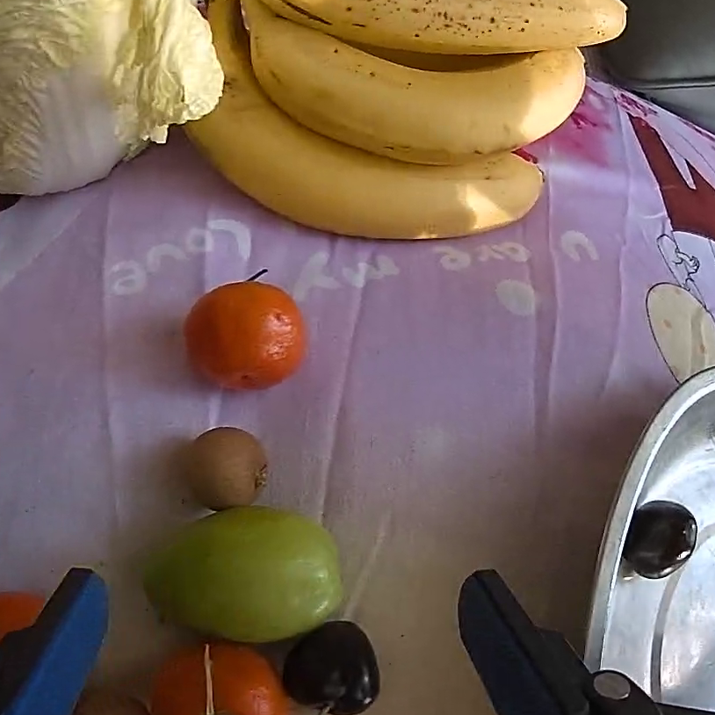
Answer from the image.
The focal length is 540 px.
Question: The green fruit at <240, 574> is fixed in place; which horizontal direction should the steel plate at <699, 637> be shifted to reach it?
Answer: Left.

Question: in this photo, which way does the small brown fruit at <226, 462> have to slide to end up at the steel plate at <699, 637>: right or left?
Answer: Right.

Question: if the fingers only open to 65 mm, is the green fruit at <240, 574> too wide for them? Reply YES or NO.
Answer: NO.

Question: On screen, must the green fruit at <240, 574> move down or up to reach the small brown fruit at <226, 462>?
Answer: Up.

